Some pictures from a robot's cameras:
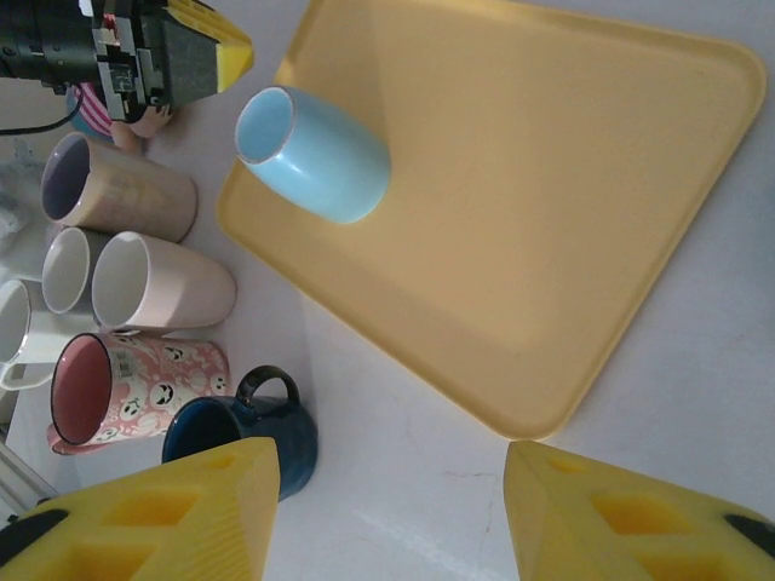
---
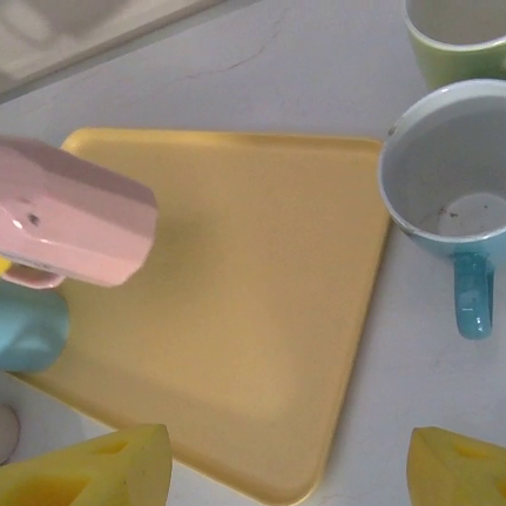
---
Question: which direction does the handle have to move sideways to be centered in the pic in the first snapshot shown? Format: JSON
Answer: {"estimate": "right"}

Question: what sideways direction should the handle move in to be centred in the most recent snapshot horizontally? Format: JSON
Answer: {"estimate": "left"}

